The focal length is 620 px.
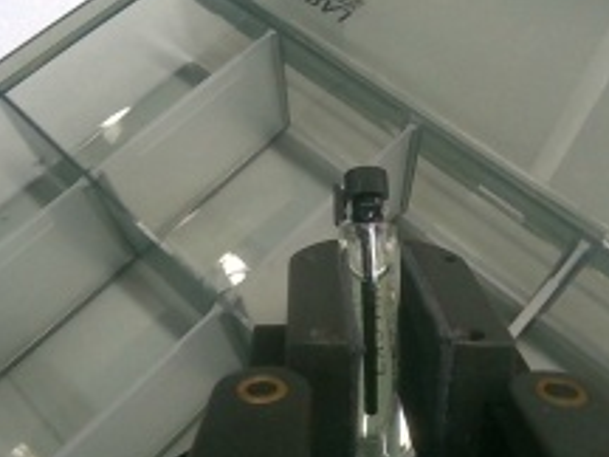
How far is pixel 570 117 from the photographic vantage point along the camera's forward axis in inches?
7.89

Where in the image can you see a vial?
(367, 308)

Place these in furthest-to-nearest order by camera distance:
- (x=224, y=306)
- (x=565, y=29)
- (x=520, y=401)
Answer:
(x=565, y=29) → (x=224, y=306) → (x=520, y=401)

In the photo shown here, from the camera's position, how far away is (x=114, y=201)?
0.476 feet

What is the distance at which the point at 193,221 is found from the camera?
18.8 cm

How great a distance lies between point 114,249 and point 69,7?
120mm

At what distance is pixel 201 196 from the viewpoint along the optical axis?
19.0 centimetres

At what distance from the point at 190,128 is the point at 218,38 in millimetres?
67

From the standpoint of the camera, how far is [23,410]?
161 millimetres

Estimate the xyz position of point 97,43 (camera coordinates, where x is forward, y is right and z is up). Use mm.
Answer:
(191, -63, 56)

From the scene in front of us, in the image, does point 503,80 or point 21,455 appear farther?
point 503,80

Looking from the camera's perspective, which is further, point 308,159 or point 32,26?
point 32,26

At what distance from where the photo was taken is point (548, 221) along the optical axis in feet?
0.454

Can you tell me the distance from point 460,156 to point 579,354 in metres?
0.063

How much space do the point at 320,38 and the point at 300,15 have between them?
0.51 inches

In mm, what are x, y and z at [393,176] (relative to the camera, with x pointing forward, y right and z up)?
(160, 23, 13)

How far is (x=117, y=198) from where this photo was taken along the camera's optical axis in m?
0.145

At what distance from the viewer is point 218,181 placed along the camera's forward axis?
19.2 centimetres
